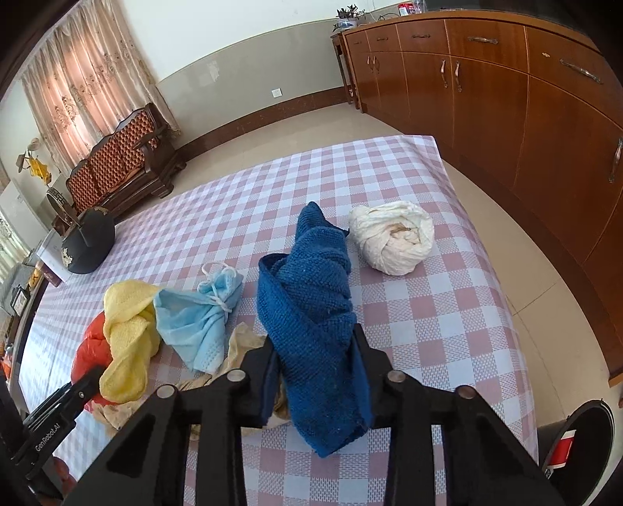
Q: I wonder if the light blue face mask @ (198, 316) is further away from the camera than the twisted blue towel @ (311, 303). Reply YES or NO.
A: YES.
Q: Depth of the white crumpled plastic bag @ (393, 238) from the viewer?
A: 13.7 centimeters.
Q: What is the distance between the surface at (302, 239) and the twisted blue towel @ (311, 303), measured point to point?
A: 4.0 centimeters.
